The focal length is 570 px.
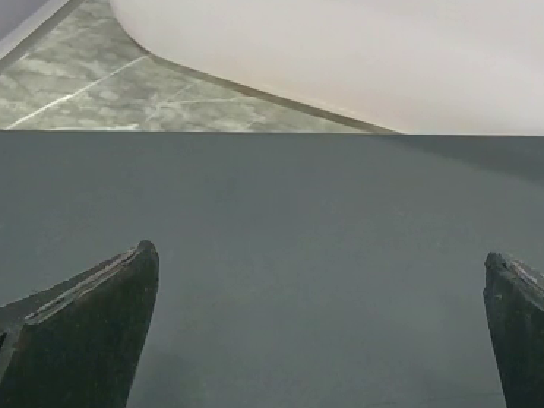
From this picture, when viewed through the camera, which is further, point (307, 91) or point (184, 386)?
point (307, 91)

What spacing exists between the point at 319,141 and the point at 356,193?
3.2 cm

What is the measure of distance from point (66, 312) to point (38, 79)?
0.253 meters

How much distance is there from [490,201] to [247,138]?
0.109 metres

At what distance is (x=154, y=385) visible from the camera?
18.8 centimetres

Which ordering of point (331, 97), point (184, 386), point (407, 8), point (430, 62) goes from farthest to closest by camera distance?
point (331, 97), point (430, 62), point (407, 8), point (184, 386)

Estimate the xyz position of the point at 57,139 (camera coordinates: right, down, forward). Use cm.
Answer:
(-8.6, -2.6, 24.4)

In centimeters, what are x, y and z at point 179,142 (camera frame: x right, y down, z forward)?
(-3.9, -2.6, 24.8)

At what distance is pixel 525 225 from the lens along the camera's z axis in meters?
0.233

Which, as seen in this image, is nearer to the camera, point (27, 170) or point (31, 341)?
point (31, 341)

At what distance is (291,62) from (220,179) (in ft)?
0.279

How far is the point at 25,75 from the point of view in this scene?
0.329m

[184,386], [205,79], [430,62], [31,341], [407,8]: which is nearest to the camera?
[31,341]

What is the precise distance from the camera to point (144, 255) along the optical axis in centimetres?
14.7

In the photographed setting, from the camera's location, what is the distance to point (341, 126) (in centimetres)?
31.0

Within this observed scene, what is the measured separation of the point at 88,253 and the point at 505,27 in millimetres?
184

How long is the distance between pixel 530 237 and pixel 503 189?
0.084ft

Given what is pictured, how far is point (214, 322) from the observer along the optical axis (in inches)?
7.92

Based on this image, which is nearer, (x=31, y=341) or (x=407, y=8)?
(x=31, y=341)

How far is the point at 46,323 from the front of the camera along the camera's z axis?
100mm

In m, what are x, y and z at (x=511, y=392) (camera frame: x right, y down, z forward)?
(0.053, 0.042, 0.121)

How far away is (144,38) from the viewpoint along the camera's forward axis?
32.1 centimetres

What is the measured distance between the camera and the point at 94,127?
304 mm
